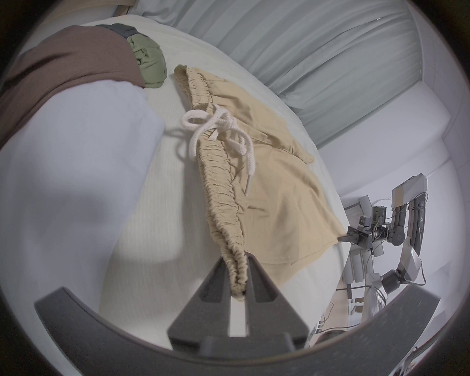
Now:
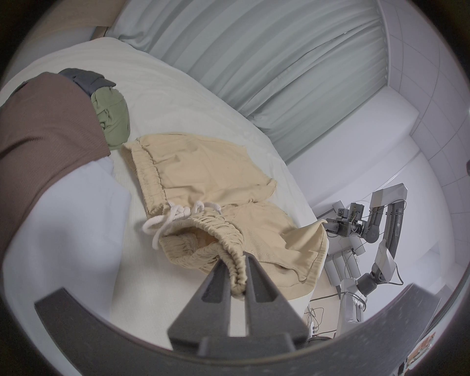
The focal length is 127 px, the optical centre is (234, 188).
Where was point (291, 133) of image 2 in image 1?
[324, 116]
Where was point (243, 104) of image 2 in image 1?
[275, 81]
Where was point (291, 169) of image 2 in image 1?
[322, 154]
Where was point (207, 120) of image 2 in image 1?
[243, 86]
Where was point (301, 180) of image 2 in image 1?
[330, 168]
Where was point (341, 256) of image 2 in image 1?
[359, 254]
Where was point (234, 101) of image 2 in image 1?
[265, 77]
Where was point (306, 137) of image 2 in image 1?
[339, 123]
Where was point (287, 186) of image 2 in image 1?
[320, 168]
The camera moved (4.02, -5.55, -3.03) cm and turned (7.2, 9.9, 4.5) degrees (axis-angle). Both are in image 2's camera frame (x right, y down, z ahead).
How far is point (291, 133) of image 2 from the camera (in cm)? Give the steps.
Same point in image 1: (324, 116)
Lens distortion: too large to triangulate
Depth ≈ 164.9 cm
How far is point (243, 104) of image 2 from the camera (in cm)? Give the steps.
Same point in image 1: (275, 81)
Lens distortion: too large to triangulate
Depth ≈ 114.8 cm
